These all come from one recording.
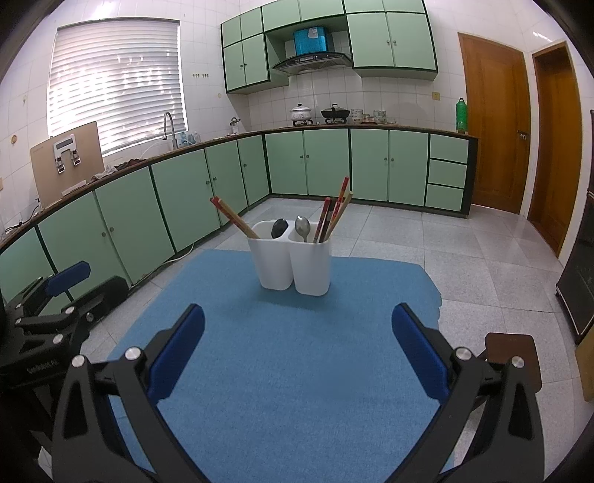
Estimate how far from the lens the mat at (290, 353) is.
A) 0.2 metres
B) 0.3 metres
B
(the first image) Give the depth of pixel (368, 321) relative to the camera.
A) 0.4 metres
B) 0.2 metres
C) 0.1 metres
A
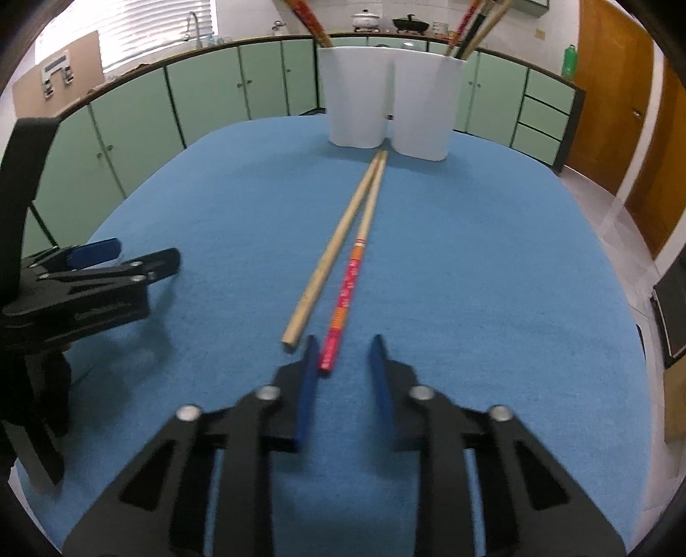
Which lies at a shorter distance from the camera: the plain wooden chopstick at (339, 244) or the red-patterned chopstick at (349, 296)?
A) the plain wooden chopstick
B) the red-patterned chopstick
B
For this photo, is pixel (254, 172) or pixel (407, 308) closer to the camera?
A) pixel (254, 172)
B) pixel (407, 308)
B
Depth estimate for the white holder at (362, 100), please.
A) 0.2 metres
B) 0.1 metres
A
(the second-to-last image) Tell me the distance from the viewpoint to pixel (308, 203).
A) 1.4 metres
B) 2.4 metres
B
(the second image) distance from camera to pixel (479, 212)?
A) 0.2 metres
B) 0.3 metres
A
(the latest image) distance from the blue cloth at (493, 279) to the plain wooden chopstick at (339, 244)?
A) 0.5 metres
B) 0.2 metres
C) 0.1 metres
C
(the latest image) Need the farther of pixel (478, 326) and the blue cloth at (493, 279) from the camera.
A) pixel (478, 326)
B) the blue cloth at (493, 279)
B
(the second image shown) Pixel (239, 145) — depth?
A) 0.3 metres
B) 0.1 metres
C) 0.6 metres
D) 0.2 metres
A
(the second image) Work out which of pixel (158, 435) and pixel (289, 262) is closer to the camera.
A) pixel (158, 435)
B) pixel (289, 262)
A
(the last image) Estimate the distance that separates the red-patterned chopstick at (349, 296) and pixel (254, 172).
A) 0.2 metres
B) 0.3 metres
A
